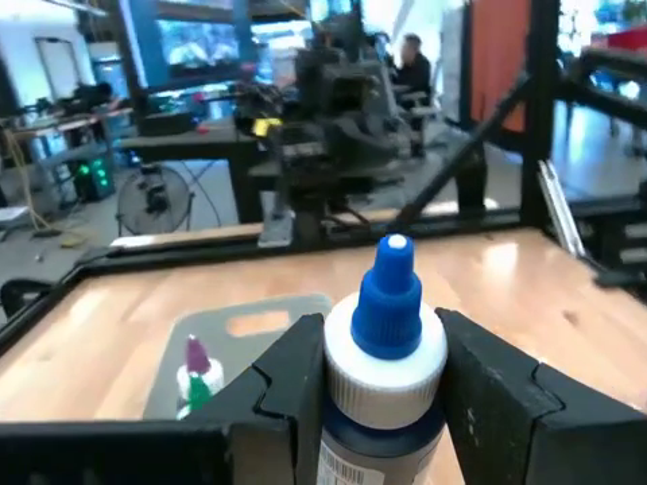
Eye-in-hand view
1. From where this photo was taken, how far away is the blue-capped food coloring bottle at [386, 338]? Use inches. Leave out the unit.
3.2
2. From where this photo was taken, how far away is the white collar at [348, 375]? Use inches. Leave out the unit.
3.3
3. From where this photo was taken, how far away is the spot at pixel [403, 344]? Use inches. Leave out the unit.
3.3
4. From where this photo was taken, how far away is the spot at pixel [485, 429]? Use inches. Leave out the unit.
2.9
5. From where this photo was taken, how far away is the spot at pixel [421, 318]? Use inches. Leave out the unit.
3.4
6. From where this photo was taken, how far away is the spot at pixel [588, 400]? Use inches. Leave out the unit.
2.4
